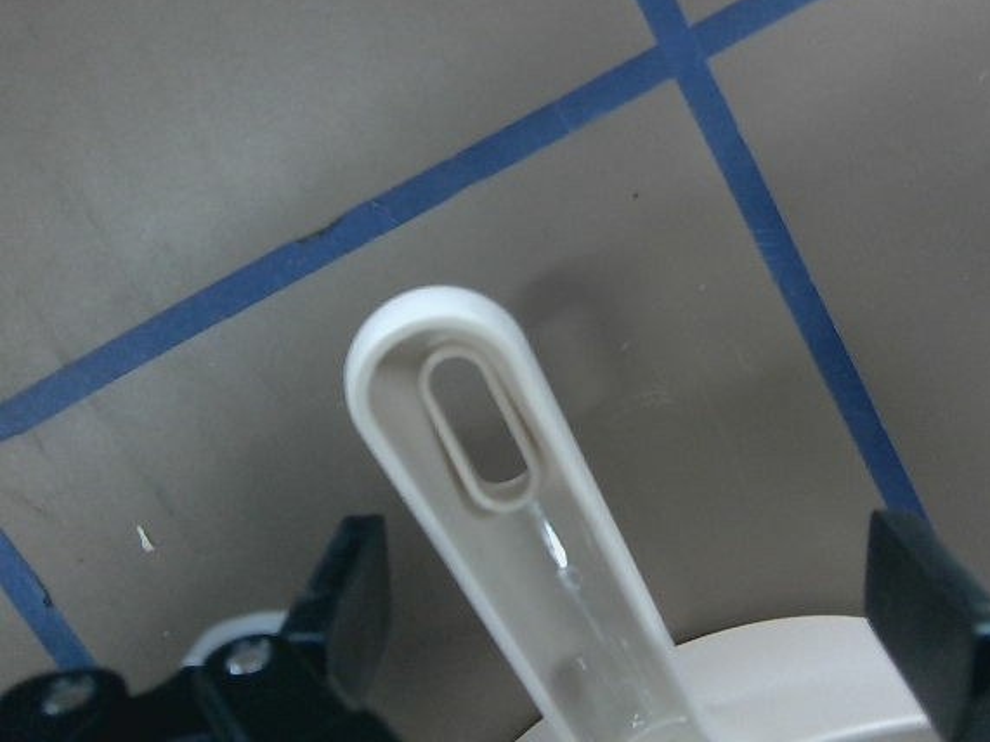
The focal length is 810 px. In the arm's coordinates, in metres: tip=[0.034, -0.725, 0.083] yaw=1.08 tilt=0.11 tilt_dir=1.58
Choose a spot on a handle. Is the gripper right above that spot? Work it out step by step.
Handle: pixel (592, 685)
Spot straight below the gripper: (588, 416)
Offset right in the picture ≈ 0.000 m
Offset up in the picture ≈ -0.083 m
Picture right, in the arm's axes = (cos(yaw), sin(yaw)) = (cos(1.08), sin(1.08)) = (0.471, 0.882)
Picture up, in the arm's axes = (-sin(yaw), cos(yaw)) = (-0.882, 0.471)
Move = offset right · picture right + offset up · picture up = 0.000 · (0.471, 0.882) + (-0.083) · (-0.882, 0.471) = (0.073, -0.039) m
Goal = tip + move = (0.034, -0.725) + (0.073, -0.039) = (0.107, -0.764) m
Distance to move = √(0.073² + (-0.039)²) = 0.083 m
Lined up (within 0.02 m)? 0.083 ≥ 0.02, so no
